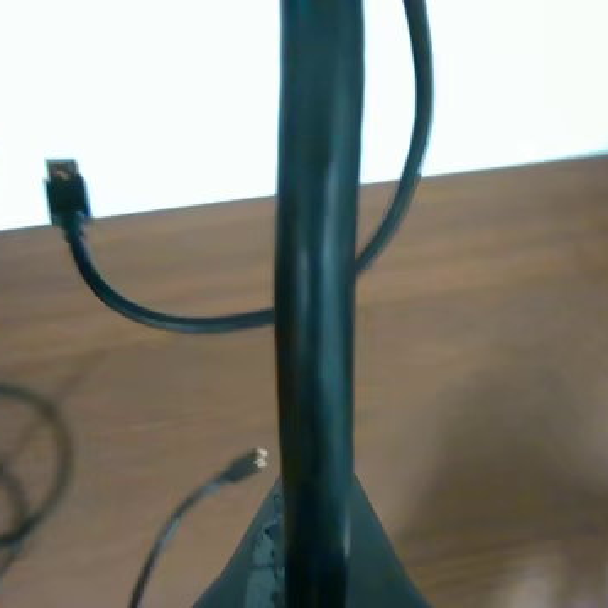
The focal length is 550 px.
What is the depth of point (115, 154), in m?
0.51
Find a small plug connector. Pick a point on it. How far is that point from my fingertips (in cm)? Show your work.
Where the fingertips would meet: at (323, 499), depth ≈ 9.5 cm
Small plug connector: at (250, 463), depth ≈ 50.2 cm
Forward = object depth - fingertip depth = 50.2 - 9.5 = 40.7 cm
Right of the fingertips ≈ -7.1 cm
Down from the fingertips ≈ 11.1 cm
Distance = sqrt(forward^2 + right^2 + down^2) = sqrt(40.7^2 + (-7.1)^2 + 11.1^2) = 42.8 cm
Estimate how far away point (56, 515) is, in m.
0.47
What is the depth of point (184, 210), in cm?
60.4
